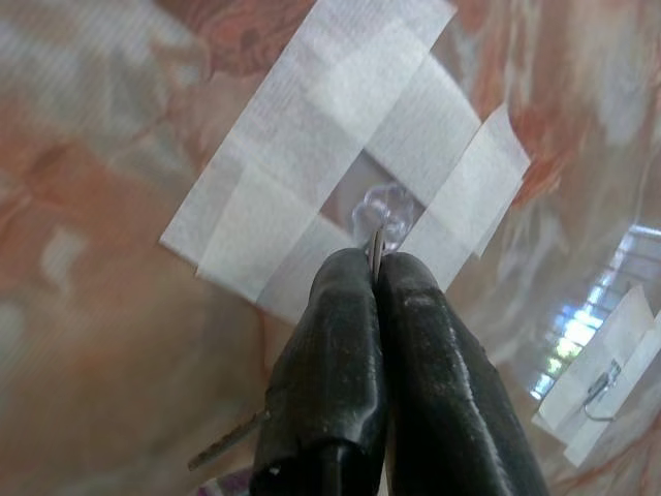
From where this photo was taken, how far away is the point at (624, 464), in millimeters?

326 mm

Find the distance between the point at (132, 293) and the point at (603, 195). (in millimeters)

208 mm

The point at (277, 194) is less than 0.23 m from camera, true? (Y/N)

Y

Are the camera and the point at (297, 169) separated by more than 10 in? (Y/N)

N

